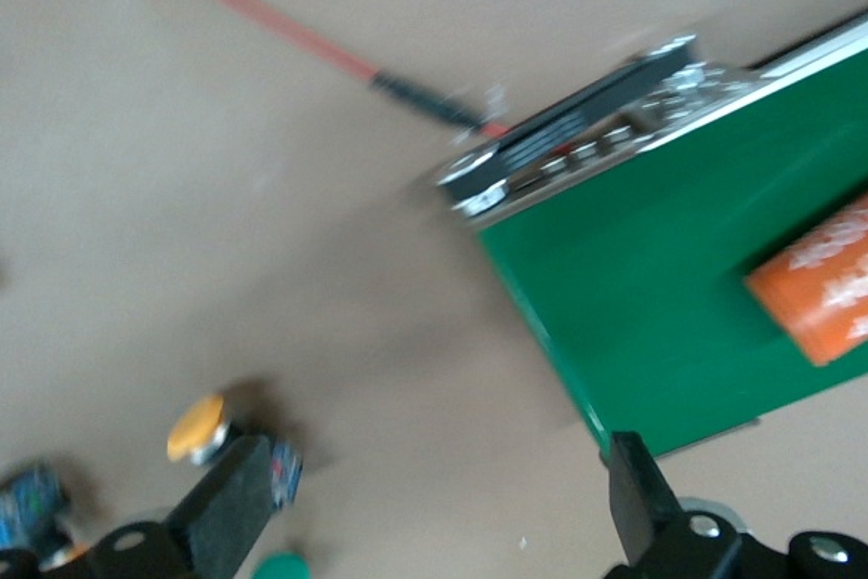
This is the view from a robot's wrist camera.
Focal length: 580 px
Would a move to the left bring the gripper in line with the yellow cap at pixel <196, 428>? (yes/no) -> yes
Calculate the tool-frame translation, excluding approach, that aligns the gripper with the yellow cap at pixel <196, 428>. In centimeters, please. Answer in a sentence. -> Go 15.4 centimetres left and 6.7 centimetres down.
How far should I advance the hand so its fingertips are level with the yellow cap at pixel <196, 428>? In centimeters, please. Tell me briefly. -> 16.1 centimetres from the fingertips.
